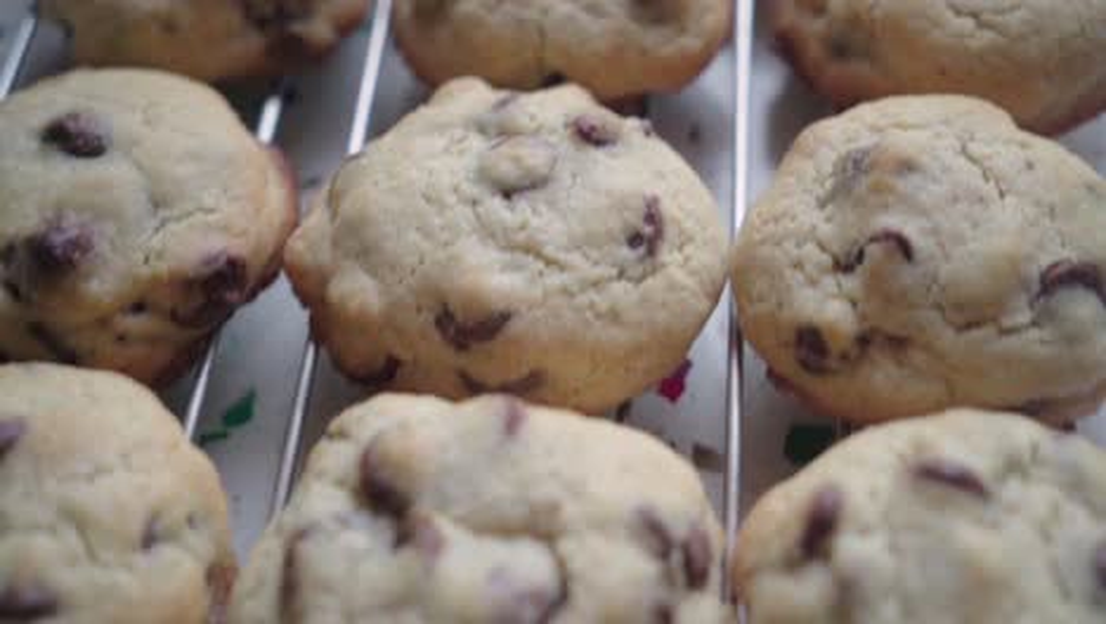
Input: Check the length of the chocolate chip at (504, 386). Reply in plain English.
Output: Looks like 1.2 centimeters.
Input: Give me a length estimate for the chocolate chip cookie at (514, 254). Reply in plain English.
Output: close to 6.4 centimeters
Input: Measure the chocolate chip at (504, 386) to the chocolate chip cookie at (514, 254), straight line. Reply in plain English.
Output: 1.9 centimeters
